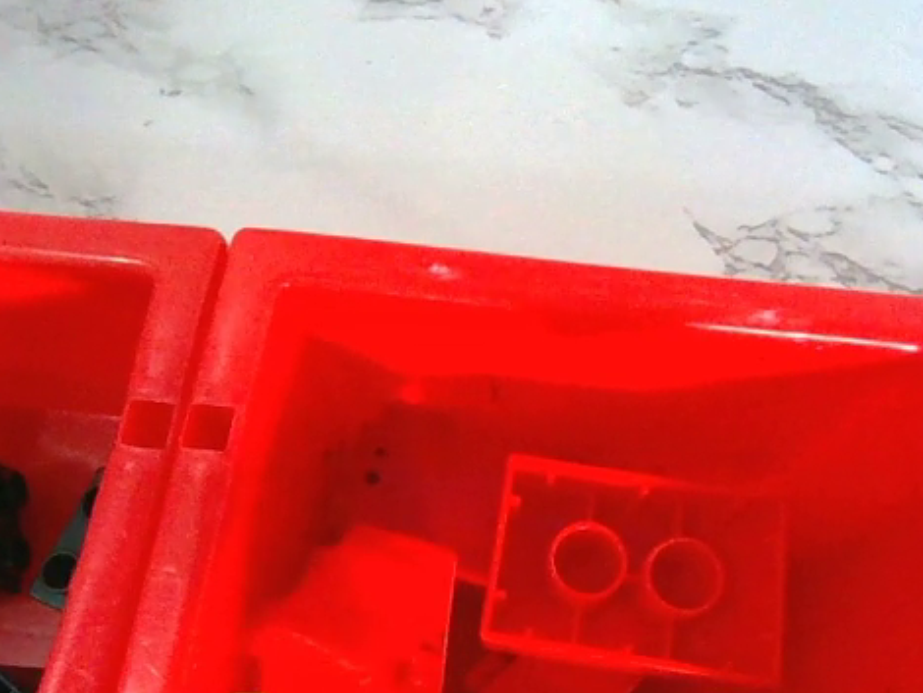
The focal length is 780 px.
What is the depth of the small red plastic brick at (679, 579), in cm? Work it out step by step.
Actual span ≈ 4.8 cm
Endpoints: (497, 551), (782, 595)
Span in pixels = √((782 − 497)² + (595 − 551)²) = 288 px
Depth = focal length × actual span / span in pixels = 780 × 4.8 / 288 = 13.0 cm
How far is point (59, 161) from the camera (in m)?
0.226
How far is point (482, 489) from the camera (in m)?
0.155
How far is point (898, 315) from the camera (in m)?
0.117
